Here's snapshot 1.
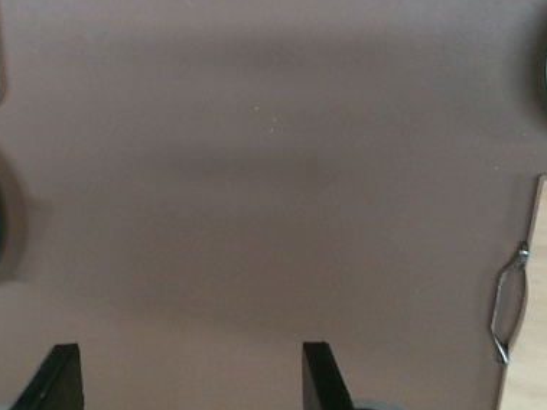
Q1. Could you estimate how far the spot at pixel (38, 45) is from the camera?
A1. 21.4 inches

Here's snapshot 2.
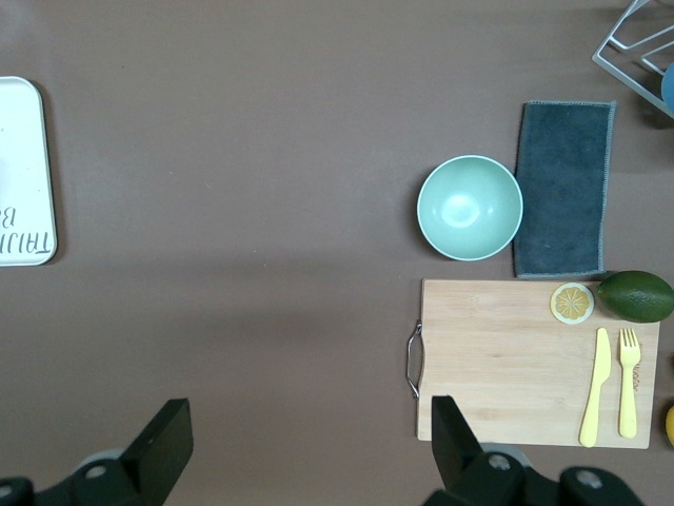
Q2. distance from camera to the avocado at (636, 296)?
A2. 19.7 inches

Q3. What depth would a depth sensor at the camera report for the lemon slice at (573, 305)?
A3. 22.1 inches

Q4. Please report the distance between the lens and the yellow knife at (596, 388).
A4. 22.5 inches

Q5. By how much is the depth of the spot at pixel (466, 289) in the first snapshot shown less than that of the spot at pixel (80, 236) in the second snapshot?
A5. 3.2 inches

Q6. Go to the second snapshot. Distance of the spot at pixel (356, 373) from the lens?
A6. 23.4 inches

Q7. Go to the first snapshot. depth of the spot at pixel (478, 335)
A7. 20.6 inches

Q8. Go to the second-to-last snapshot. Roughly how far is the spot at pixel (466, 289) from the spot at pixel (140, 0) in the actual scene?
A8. 15.5 inches

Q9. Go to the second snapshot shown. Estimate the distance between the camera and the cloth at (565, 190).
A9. 21.8 inches

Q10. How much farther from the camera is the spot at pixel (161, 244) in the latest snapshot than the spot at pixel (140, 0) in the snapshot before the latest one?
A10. 3.5 inches

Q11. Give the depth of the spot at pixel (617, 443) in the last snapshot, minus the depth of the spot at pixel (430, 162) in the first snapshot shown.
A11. 3.8 inches

